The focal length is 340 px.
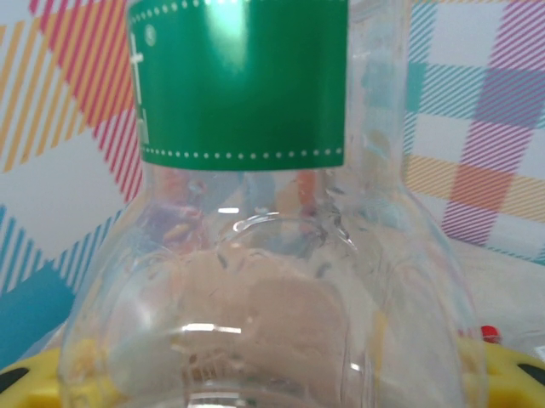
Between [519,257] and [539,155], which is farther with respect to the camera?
[519,257]

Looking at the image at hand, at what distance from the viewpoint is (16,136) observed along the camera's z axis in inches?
9.66

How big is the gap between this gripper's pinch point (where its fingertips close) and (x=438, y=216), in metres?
0.707

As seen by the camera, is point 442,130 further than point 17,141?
Yes

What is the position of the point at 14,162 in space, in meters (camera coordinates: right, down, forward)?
(-0.191, -0.032, 0.249)

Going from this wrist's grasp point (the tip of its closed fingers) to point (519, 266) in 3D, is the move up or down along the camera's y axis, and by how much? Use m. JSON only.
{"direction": "down", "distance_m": 0.080}

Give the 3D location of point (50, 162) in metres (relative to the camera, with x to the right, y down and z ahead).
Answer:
(-0.177, -0.035, 0.271)

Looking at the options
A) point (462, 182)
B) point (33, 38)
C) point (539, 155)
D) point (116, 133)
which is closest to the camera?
point (33, 38)

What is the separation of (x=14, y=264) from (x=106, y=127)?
137 millimetres

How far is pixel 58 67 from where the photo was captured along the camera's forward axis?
25.5 cm

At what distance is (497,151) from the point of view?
1.856 feet

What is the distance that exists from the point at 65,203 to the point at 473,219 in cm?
69.6

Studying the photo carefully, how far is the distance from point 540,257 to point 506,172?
7.72 inches

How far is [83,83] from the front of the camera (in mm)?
274

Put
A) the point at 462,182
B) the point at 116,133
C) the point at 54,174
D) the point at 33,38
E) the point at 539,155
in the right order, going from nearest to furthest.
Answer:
the point at 33,38 → the point at 54,174 → the point at 116,133 → the point at 539,155 → the point at 462,182

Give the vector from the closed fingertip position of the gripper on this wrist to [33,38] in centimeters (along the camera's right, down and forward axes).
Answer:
(-16.8, -15.5, 14.4)

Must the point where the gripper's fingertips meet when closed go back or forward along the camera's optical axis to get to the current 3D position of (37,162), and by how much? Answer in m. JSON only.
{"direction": "forward", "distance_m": 0.169}

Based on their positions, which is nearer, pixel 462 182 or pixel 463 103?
pixel 463 103

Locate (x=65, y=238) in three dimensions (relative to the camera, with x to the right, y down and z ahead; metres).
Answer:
(-0.182, 0.030, 0.299)

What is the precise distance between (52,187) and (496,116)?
2.040 ft

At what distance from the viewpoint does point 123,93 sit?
30.8 cm

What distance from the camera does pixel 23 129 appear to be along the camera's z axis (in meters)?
0.248

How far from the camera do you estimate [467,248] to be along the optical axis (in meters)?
0.670

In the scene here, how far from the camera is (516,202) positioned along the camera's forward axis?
59.8 cm

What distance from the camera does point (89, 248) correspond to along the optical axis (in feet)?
1.058

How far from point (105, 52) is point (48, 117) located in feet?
0.242

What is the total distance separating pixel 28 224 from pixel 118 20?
18.8 cm
